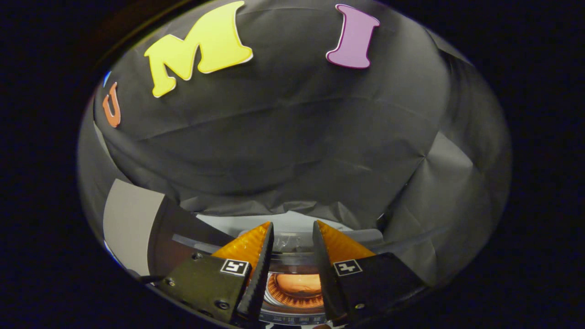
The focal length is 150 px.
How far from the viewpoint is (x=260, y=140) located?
0.50 m

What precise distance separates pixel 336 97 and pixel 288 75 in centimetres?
16.5

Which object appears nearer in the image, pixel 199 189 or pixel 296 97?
pixel 296 97

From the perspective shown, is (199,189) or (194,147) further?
(199,189)

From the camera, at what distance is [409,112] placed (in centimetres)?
34.4

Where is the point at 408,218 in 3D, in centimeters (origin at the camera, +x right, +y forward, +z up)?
(51.4, 48.3, -27.3)

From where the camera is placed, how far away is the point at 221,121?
0.41 m

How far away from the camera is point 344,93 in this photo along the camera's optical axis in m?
0.38

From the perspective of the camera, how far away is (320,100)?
0.40 metres

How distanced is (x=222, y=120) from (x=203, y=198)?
2.058 feet

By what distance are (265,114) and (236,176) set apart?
37.3 centimetres

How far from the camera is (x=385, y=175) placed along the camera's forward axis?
0.56m

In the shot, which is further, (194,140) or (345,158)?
(345,158)

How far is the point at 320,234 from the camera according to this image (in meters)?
0.12

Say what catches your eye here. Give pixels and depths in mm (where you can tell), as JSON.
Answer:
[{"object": "washing machine", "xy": [292, 230]}, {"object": "flat pale panel", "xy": [130, 224]}, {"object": "dark cloth wall", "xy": [283, 137], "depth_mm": 497}]

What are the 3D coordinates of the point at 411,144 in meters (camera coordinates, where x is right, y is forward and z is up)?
(0.423, 0.416, 0.092)

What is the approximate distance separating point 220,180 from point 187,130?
1.094 feet

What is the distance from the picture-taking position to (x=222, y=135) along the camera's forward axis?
452 millimetres
